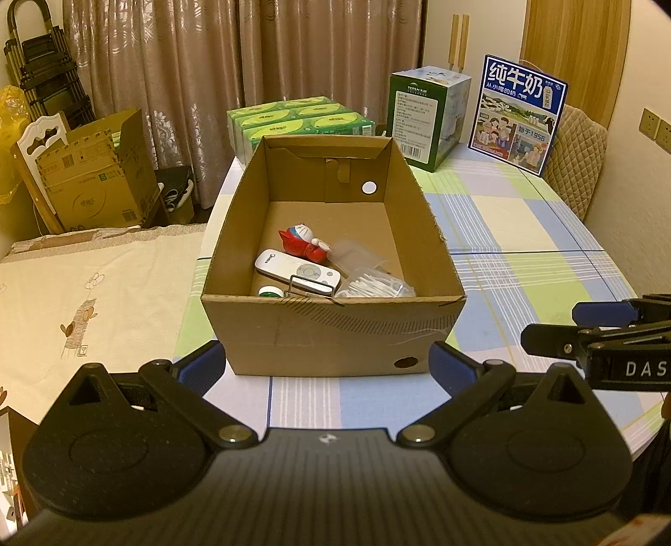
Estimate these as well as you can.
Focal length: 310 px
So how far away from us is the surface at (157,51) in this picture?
111.1 centimeters

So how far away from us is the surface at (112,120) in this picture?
87.9 centimeters

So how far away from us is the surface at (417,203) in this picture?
36.0 centimeters

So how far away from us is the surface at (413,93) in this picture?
55.7 centimeters

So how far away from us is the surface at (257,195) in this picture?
45.0 centimeters

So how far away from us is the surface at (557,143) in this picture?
72.0 centimeters

